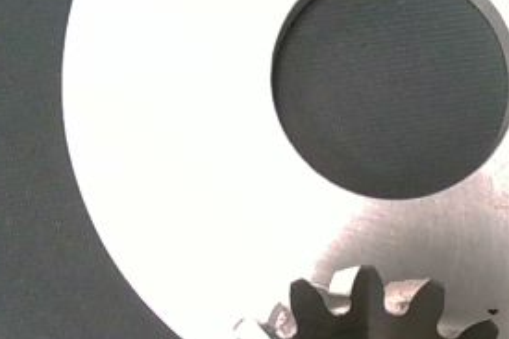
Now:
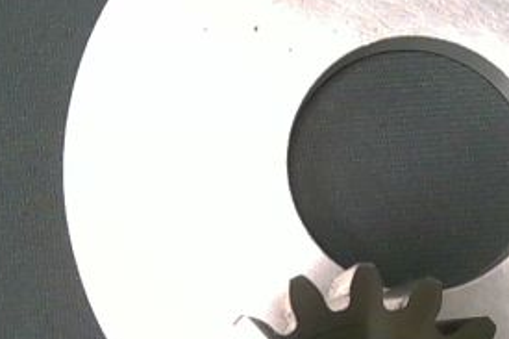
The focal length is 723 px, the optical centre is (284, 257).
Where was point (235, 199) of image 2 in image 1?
[225, 122]
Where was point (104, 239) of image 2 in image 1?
[105, 169]
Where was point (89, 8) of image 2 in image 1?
out of view
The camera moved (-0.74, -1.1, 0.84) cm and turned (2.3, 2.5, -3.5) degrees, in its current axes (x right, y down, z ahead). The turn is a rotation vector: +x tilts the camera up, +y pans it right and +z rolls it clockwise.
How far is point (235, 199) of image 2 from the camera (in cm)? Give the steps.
Match in image 1: (225, 122)
Lens distortion: small
With the camera's turn undone = (225, 122) rotated by (-2.3, -2.5, 3.5) degrees = (201, 147)
Disparity in y = 147 − 199 = -52 px
Pixels from centre = 147 − 257 = -110 px
Depth = (focal length × move down − pixels from centre × move ahead) ÷ disparity = (723 × (-1.1) − (-110) × 0.84) ÷ (-52) = (-795.3 − (-92.4)) ÷ (-52) = -702.9 ÷ (-52) = 13.5 cm
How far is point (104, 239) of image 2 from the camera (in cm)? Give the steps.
Match in image 1: (105, 169)
Lens distortion: small
With the camera's turn undone = (105, 169) rotated by (-2.3, -2.5, 3.5) degrees = (77, 186)
Disparity in y = 186 − 239 = -53 px
Pixels from centre = 186 − 257 = -71 px
Depth = (focal length × move down − pixels from centre × move ahead) ÷ disparity = (723 × (-1.1) − (-71) × 0.84) ÷ (-53) = (-795.3 − (-59.64)) ÷ (-53) = -735.66 ÷ (-53) = 13.9 cm
